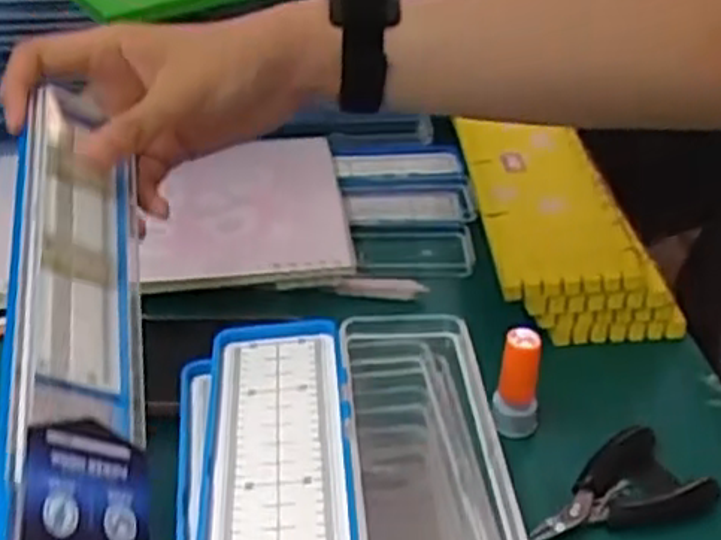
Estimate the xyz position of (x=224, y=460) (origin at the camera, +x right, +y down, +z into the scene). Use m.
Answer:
(-0.051, 0.071, 0.344)

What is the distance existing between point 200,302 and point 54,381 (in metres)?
0.21

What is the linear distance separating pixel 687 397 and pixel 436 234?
197mm

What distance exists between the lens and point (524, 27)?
43.5cm

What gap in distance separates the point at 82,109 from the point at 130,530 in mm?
212

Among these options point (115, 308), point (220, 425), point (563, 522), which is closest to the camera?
point (220, 425)

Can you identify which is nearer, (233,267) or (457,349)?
(457,349)

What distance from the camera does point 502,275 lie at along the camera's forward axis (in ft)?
1.77

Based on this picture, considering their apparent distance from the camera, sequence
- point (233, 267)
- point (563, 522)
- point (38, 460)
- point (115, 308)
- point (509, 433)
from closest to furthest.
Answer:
point (38, 460) < point (115, 308) < point (563, 522) < point (509, 433) < point (233, 267)

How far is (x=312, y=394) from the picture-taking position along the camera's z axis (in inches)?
14.82

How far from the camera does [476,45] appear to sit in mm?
439

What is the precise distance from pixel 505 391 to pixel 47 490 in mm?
253

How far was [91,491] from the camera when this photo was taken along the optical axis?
12.86 inches

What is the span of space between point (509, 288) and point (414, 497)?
0.493 feet

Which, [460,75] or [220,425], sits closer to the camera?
[220,425]

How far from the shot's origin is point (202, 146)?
46.9cm

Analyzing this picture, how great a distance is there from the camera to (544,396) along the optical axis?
0.52 meters

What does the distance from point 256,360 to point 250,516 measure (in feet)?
0.28

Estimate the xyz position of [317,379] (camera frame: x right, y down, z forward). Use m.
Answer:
(-0.019, 0.046, 0.387)

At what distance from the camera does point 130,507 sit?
1.099 feet

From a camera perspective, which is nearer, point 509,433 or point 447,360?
point 447,360

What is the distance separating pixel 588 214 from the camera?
0.57 metres

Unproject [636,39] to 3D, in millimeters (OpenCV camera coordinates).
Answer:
(128, -108, 433)
